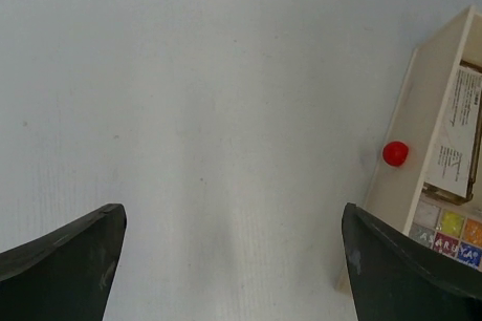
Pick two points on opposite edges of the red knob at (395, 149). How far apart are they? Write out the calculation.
Real size: about 2.0 cm
Endpoints: (390, 166), (399, 140)
Size in pixels = sqrt((399 - 390)^2 + (166 - 140)^2) = 28 px
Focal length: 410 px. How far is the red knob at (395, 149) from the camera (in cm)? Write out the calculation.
Depth = focal length * real size / size in pixels = 410 * 2.0 / 28 = 29.3 cm
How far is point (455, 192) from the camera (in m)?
0.299
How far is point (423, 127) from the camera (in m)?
0.290
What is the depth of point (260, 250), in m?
0.317
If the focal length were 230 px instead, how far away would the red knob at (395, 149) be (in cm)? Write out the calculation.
Depth = focal length * real size / size in pixels = 230 * 2.0 / 28 = 16.4 cm
